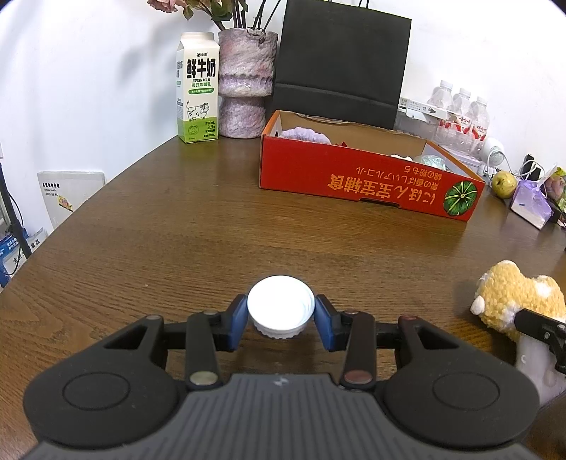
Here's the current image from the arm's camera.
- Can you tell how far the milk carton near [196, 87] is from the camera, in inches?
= 16.6
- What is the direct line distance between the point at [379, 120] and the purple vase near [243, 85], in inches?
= 10.9
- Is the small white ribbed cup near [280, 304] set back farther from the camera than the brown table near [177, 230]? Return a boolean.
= False
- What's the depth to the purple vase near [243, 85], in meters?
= 0.445
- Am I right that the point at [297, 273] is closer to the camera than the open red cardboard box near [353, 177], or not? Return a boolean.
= True
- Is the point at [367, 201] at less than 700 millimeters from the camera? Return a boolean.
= True
